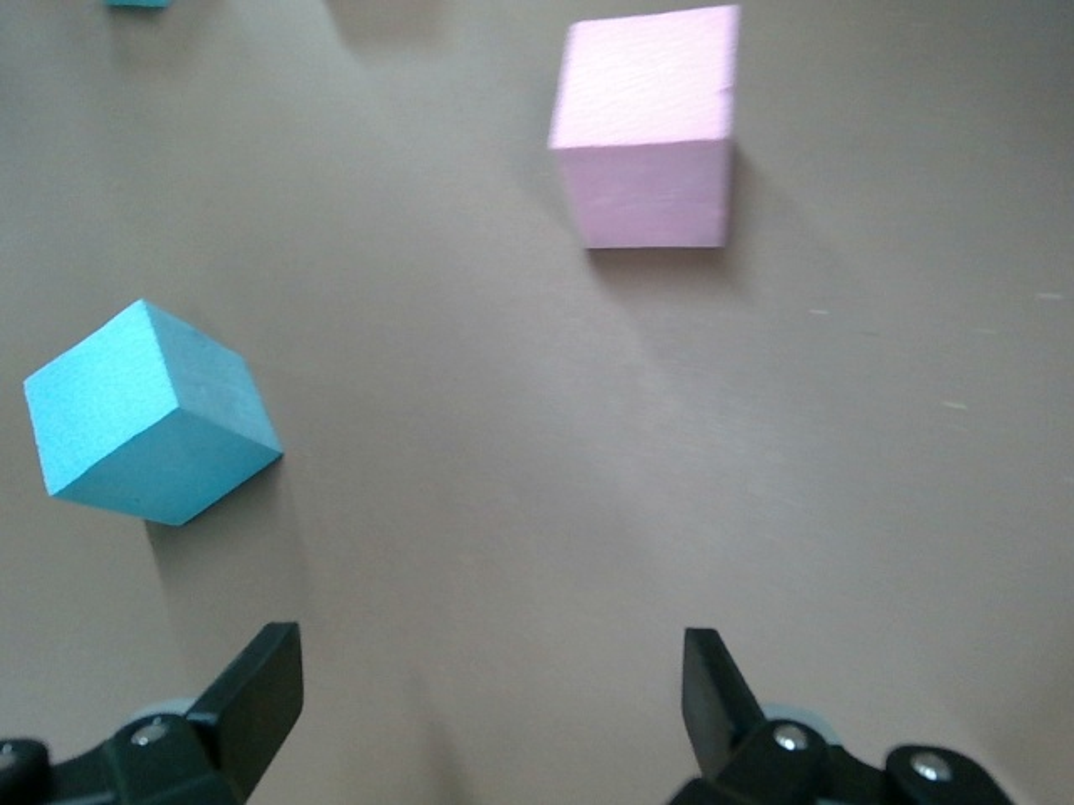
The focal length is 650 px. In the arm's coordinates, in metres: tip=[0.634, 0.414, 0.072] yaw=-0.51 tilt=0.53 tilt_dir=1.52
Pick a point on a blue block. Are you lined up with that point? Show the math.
Blue block: pixel (146, 415)
Spot straight below the gripper: (566, 641)
Offset right in the picture ≈ -0.144 m
Offset up in the picture ≈ 0.081 m
Picture right, in the arm's axes = (cos(yaw), sin(yaw)) = (cos(-0.51), sin(-0.51)) = (0.873, -0.488)
Picture up, in the arm's axes = (-sin(yaw), cos(yaw)) = (0.488, 0.873)
Move = offset right * picture right + offset up * picture up = -0.144 * (0.873, -0.488) + 0.081 * (0.488, 0.873) = (-0.086, 0.141) m
Goal = tip + move = (0.634, 0.414) + (-0.086, 0.141) = (0.548, 0.555) m
Distance to move = sqrt((-0.086)^2 + 0.141^2) = 0.165 m
Lined up (within 0.02 m)? 0.165 >= 0.02, so no
